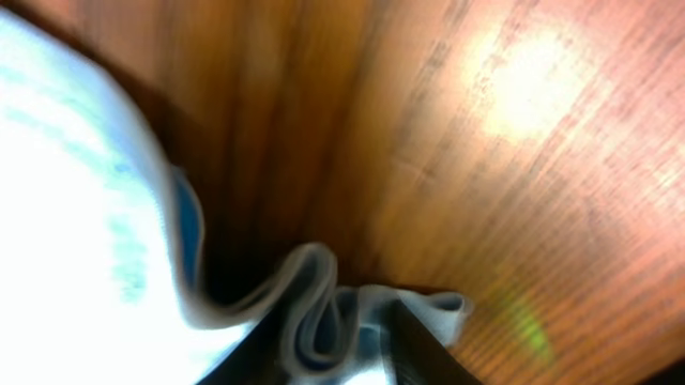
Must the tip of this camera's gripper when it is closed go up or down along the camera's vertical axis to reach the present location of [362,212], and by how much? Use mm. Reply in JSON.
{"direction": "up", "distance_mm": 30}

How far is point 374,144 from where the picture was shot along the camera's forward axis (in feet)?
0.221

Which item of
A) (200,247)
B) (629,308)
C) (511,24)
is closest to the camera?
(511,24)

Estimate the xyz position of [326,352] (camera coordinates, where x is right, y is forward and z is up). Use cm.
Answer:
(-0.3, 8.9, -4.2)

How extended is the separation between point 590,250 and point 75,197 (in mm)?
118

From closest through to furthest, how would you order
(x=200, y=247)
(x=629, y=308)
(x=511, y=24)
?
(x=511, y=24)
(x=200, y=247)
(x=629, y=308)

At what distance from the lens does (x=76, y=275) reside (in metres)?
0.085

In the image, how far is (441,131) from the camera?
66 mm

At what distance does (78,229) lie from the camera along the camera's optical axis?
0.076 metres

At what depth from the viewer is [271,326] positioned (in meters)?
0.074

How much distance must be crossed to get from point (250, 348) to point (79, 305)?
0.060 m

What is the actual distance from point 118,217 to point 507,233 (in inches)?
3.44

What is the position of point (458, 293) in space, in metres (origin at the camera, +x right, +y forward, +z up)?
(0.032, 0.093, -0.028)

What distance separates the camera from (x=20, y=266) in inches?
3.28

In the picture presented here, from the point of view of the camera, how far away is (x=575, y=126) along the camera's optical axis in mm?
66

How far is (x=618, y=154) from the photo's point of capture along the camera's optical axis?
0.069m

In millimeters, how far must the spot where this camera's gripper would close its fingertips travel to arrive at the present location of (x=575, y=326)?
72

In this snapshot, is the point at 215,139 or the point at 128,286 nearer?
the point at 215,139

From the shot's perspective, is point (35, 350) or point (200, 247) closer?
point (200, 247)

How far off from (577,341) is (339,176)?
0.318ft

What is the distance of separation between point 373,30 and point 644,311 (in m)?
0.112

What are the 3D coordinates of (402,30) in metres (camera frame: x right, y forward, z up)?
(0.010, 0.056, 0.026)

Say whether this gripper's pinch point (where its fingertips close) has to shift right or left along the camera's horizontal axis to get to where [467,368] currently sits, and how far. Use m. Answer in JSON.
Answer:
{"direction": "right", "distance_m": 0.043}

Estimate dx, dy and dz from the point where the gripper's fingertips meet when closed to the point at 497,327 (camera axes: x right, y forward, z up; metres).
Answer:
(0.047, 0.008, -0.006)

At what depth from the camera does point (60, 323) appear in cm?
9.7

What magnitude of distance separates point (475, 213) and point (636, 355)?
0.288 feet

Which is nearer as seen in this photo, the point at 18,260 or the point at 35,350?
the point at 18,260
